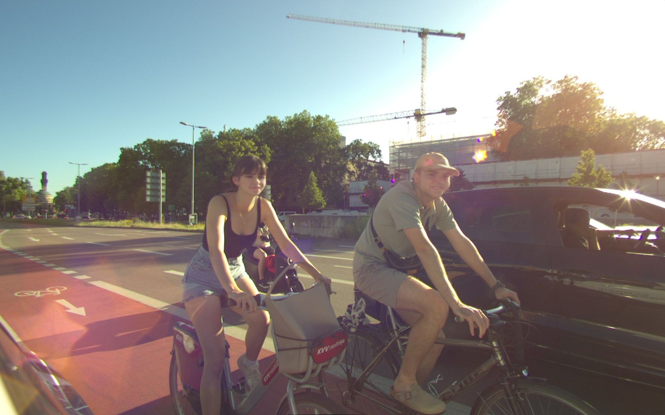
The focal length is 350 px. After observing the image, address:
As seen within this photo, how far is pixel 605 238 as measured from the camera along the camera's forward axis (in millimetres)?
3239

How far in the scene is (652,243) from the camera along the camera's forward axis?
128 inches

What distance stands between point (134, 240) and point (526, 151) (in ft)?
171

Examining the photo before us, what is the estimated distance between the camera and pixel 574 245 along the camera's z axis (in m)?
2.61

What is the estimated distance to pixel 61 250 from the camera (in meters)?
14.2

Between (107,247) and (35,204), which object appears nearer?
(107,247)

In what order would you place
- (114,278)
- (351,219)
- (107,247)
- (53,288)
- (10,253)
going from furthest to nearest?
(107,247) → (10,253) → (114,278) → (53,288) → (351,219)

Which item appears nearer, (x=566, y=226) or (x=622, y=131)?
(x=566, y=226)

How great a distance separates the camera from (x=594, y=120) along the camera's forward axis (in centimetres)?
4743

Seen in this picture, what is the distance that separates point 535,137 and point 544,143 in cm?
158

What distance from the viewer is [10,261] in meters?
11.1

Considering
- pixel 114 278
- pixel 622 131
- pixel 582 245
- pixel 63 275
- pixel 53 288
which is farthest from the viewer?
pixel 622 131

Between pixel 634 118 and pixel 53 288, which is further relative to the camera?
pixel 634 118

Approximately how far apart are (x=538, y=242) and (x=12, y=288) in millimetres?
9198

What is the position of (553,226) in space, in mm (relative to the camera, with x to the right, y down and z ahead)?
(1817, 154, 2772)

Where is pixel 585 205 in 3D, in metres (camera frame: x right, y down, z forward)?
(2.46, -0.01, 3.30)

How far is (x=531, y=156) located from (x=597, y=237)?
2189 inches

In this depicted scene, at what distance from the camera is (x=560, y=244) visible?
274cm

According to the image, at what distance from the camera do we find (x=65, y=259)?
11378mm

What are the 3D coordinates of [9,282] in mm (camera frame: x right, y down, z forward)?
(-6980, 1626, 7583)

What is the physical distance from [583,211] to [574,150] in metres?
57.3

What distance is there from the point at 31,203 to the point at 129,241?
68641 millimetres

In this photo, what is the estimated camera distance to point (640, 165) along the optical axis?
1473 inches
